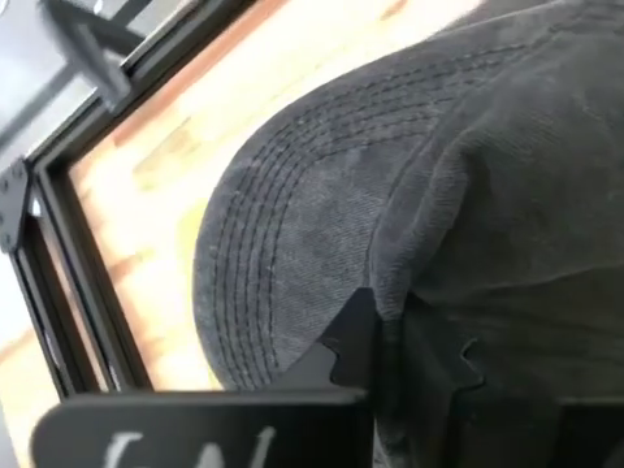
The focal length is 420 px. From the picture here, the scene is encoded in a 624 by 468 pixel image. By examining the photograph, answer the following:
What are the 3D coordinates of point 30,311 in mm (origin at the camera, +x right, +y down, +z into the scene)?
(-234, 65, 369)

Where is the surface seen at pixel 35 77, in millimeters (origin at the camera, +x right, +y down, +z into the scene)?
(-1079, -615, 1739)

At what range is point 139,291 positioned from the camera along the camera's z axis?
33.7 cm

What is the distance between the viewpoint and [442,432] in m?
0.064

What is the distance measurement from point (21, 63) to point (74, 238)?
72.90 inches

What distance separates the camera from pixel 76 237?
1.154 ft

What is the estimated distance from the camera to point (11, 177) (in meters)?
0.373

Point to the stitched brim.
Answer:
(272,234)

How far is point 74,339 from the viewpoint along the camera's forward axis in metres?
0.355

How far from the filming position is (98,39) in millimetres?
323

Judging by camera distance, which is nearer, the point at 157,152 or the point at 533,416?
the point at 533,416

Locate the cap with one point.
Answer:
(512, 195)

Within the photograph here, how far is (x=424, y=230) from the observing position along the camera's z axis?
0.322ft

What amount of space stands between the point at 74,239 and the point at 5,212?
7.8 cm

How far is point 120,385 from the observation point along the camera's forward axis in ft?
1.067

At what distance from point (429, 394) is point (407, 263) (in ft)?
0.115

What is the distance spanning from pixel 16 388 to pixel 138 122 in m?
0.265

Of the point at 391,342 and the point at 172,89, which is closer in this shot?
the point at 391,342
